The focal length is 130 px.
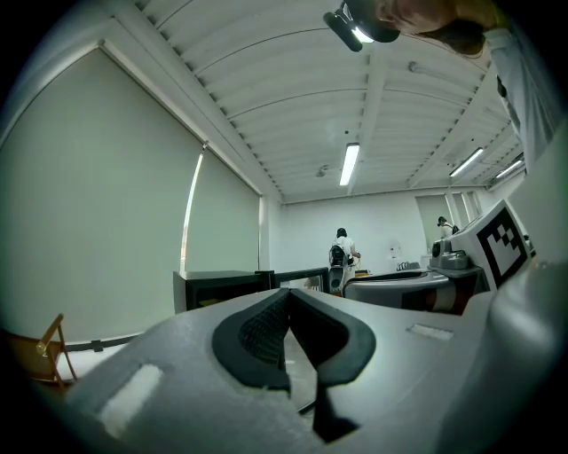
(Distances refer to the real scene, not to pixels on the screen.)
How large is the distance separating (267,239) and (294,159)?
5.682 feet

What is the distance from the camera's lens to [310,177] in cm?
304.8

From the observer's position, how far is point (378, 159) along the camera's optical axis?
2.275 m

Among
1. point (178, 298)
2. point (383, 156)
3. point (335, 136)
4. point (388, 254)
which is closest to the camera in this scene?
point (178, 298)

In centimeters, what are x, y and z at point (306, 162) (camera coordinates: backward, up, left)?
(-252.0, 123.0, -42.7)

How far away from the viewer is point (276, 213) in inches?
137.40

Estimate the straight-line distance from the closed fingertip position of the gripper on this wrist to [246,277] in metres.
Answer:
0.500

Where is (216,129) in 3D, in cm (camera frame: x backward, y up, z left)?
(-142.2, 123.2, 89.9)

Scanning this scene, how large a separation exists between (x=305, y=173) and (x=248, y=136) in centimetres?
147.2

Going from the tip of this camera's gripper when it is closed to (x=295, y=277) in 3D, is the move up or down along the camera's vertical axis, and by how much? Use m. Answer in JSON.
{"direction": "down", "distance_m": 0.217}

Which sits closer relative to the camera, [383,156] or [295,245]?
[383,156]

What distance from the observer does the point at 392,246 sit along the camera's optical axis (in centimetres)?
288.8

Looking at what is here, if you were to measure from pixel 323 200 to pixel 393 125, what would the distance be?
2496 mm

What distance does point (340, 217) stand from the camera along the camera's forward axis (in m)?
3.466

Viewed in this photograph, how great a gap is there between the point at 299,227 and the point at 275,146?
87.02 inches

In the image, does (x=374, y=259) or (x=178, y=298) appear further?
(x=374, y=259)

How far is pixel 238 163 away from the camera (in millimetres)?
2022

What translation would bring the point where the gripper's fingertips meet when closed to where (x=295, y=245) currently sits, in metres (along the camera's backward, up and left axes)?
(-3.475, -0.516, -0.283)

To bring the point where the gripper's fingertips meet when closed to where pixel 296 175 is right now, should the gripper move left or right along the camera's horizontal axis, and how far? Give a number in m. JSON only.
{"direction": "right", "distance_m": 0.256}

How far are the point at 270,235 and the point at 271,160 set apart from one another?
1.554 meters

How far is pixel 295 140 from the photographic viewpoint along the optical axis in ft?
6.461

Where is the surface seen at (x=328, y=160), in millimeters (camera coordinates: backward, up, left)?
(-2453, 1260, -865)

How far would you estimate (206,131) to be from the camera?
133.6 cm

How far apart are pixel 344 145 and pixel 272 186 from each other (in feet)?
6.012

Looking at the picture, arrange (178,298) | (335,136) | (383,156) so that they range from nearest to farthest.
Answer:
(178,298) < (335,136) < (383,156)

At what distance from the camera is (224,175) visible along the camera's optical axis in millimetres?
1883

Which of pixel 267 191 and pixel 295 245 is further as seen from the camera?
pixel 295 245
